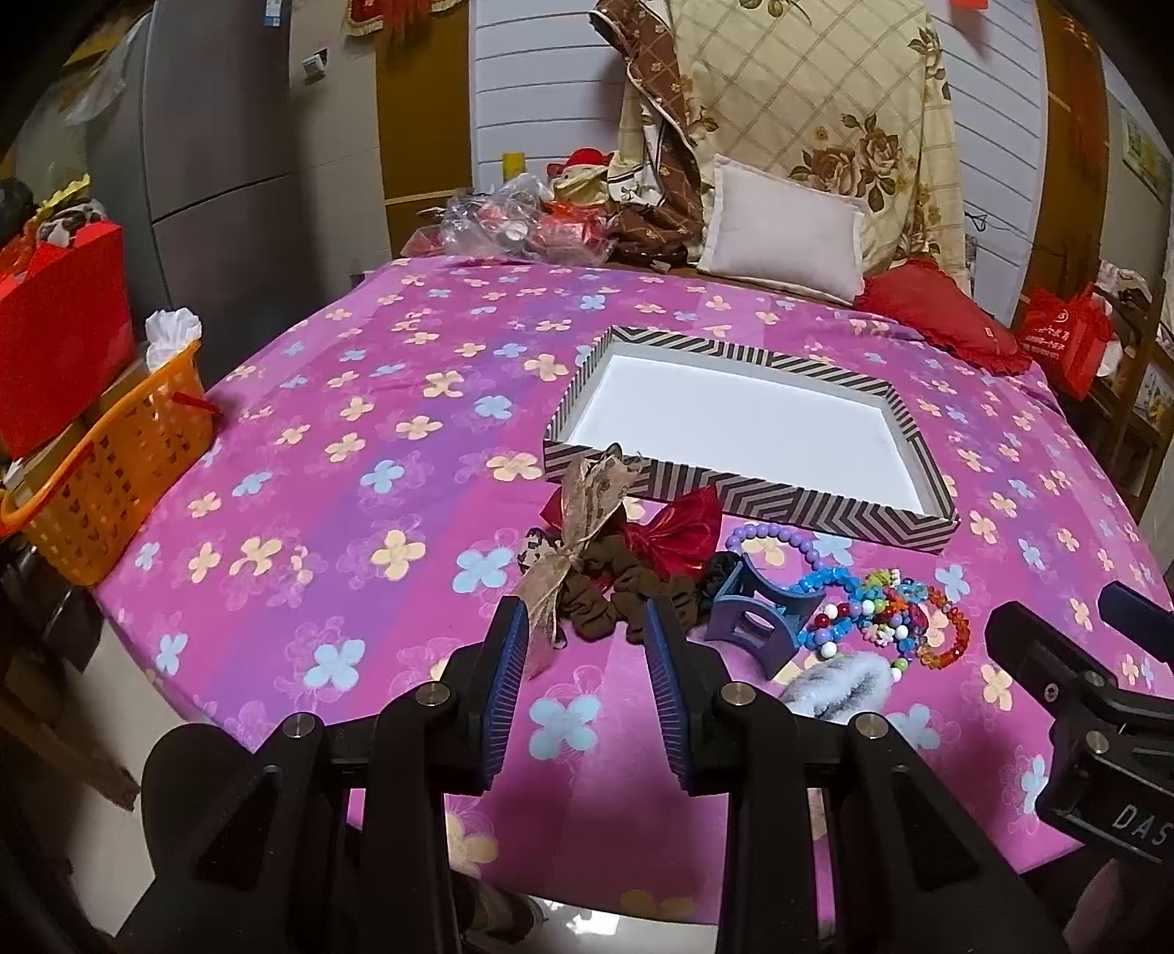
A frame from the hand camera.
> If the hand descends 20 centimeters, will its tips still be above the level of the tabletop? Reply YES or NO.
NO.
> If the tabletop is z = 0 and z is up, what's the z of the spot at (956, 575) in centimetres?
~0.0 centimeters.
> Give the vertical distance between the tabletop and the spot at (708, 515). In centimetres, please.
~3.5 centimeters.
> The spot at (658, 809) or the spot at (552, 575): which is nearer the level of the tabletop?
The spot at (658, 809).
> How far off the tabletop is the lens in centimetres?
~22.7 centimeters.
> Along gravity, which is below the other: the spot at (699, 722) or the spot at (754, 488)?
The spot at (754, 488).
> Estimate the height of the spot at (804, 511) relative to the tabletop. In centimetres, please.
~1.9 centimeters.
